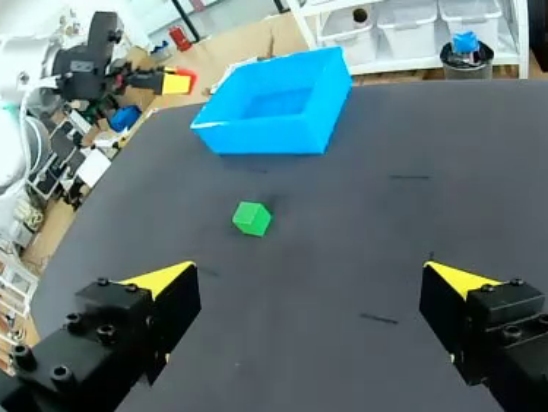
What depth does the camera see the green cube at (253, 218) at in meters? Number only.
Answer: 0.362
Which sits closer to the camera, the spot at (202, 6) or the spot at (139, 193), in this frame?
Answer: spot at (139, 193)
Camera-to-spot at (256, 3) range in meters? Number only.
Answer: 3.204
